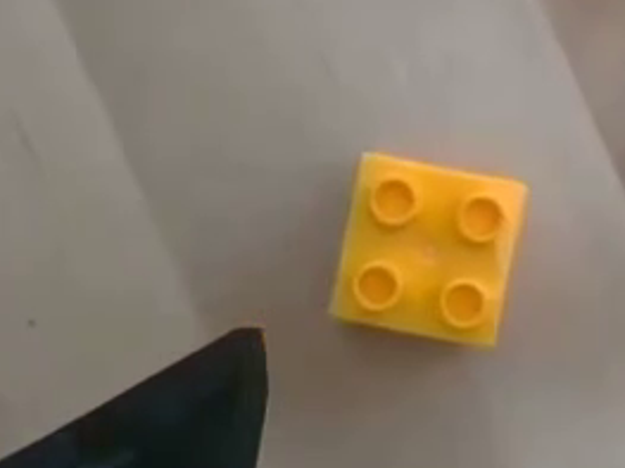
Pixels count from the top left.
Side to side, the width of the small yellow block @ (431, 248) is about 1.3in.
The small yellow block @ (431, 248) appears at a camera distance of 5.7in.
